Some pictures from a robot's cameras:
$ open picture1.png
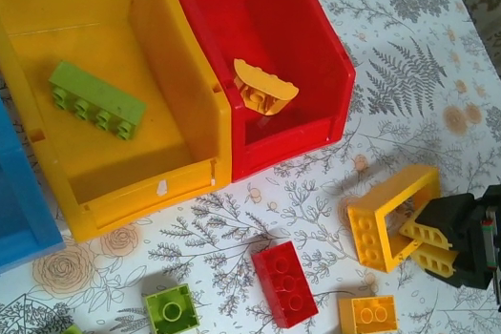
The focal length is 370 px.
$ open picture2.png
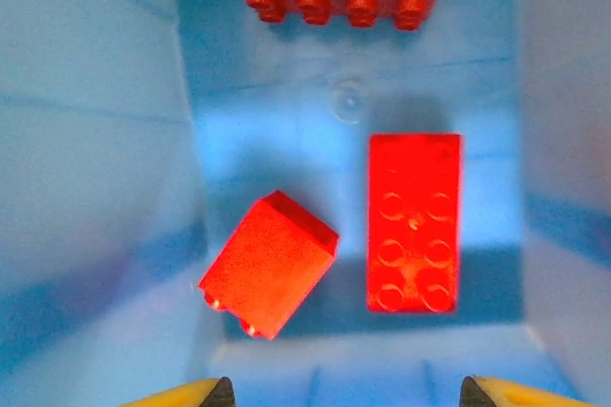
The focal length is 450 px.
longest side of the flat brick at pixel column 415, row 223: 61 millimeters
